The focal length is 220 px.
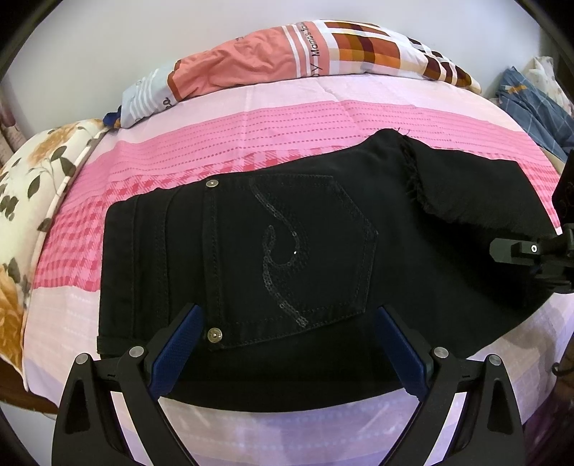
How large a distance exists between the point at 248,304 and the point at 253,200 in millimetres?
73

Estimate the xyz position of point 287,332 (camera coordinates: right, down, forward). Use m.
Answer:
(0.000, 0.055, 0.124)

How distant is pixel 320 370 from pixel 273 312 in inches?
1.80

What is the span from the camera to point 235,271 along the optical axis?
0.14 meters

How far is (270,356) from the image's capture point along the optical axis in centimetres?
11.7

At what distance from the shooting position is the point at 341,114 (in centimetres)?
27.4

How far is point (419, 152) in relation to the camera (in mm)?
181

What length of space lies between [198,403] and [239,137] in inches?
11.32

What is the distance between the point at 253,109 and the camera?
1.002ft

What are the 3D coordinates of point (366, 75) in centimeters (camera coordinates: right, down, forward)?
(18.0, -38.1, 37.8)

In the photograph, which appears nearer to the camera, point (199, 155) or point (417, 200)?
point (417, 200)

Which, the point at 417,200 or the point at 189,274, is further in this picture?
the point at 417,200

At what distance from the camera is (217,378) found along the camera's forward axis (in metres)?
0.11

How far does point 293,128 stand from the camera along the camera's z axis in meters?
0.26

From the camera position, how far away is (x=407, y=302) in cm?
12.9

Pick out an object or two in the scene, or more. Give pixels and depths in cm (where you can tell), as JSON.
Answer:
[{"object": "floral cushion", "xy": [32, 201]}, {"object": "patchwork pillow", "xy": [287, 54], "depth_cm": 33.1}, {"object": "pink bed sheet", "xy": [251, 125], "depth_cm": 27.5}, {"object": "blue plaid cloth", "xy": [531, 100]}]

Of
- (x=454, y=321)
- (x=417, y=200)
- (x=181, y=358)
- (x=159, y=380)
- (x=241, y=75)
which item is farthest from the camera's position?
(x=241, y=75)

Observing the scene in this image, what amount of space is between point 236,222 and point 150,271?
2.84 inches
